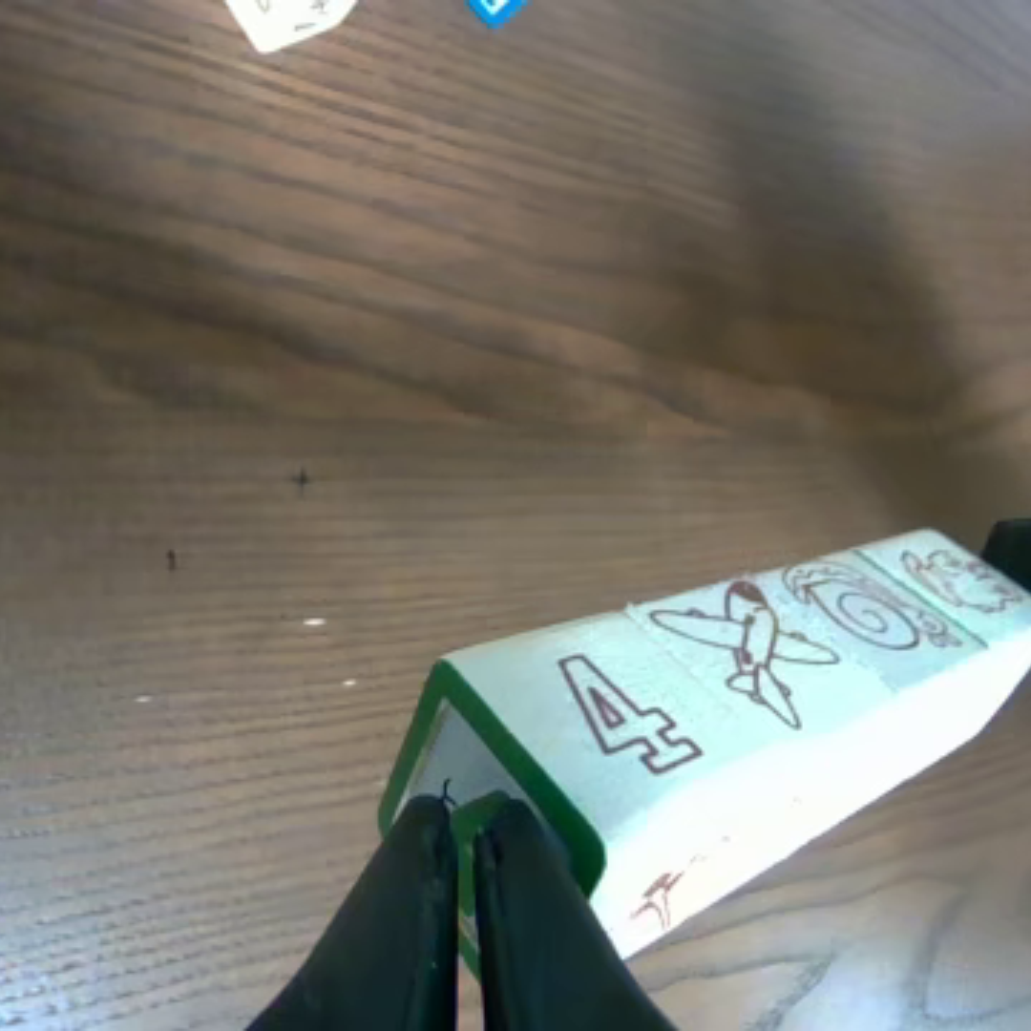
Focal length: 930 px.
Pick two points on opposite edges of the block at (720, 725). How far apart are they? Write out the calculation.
Real size: about 3.6 cm
Edges: (685, 593), (760, 872)
Size in the image = sqrt((760 - 685)^2 + (872 - 593)^2) = 289 px
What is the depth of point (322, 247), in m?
0.244
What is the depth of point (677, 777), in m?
0.096
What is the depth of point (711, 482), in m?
0.315
